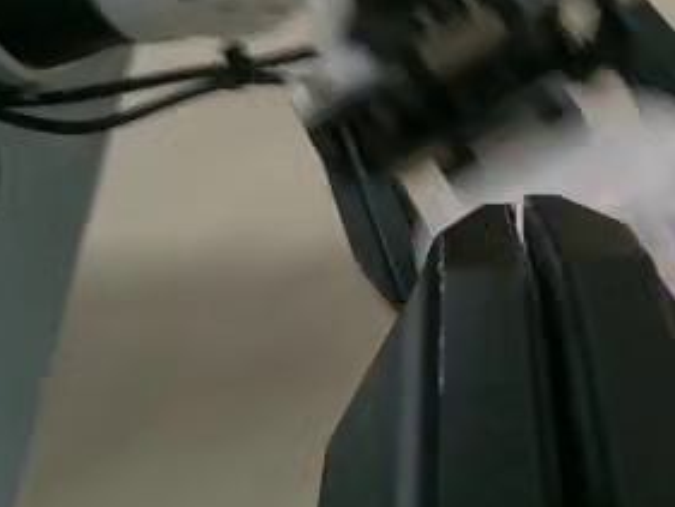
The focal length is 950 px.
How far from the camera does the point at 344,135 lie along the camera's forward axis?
0.220 meters

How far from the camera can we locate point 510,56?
0.691 feet

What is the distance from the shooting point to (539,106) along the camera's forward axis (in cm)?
21.4

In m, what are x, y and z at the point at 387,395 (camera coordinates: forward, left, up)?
(0.067, -0.004, -0.010)

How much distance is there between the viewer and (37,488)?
1.127 ft

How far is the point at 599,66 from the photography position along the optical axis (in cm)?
21.5

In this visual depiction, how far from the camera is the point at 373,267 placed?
0.723ft

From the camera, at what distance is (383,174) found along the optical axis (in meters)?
0.219

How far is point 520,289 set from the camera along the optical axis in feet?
0.236

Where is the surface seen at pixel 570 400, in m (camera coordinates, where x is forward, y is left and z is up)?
(0.064, -0.016, -0.010)

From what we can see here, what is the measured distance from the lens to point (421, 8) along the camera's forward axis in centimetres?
21.1
